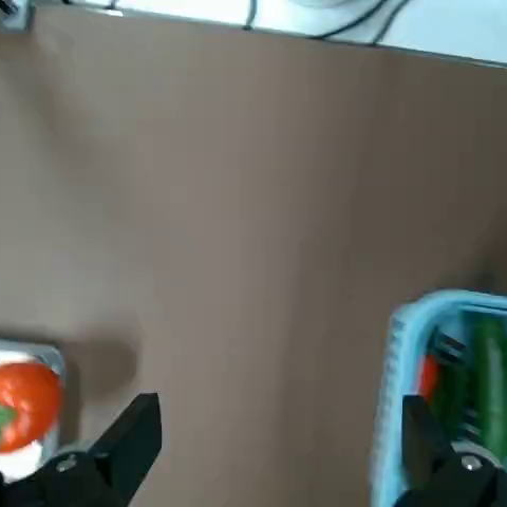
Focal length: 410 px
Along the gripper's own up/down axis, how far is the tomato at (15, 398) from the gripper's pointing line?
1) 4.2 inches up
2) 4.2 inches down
2)

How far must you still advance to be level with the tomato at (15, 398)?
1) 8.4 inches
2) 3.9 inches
1)

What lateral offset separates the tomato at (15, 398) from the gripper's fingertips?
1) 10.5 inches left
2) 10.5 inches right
1)

